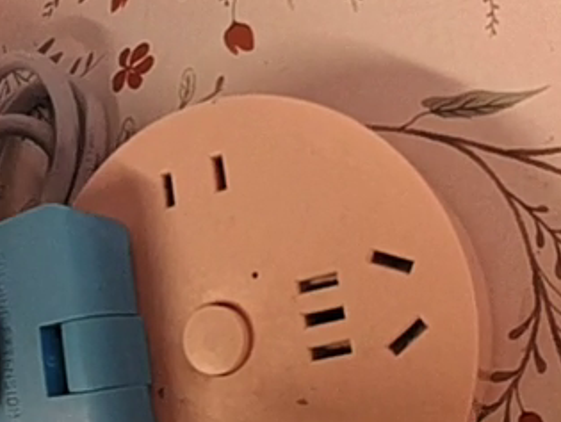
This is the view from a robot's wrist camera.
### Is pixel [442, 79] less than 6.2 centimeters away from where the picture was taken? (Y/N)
N

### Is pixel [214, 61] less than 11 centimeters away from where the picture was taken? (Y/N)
N

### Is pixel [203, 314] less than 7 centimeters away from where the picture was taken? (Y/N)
N

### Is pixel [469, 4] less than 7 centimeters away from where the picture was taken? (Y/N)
N

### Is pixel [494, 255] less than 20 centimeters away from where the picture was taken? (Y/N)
Y

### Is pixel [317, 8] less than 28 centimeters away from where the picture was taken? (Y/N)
Y

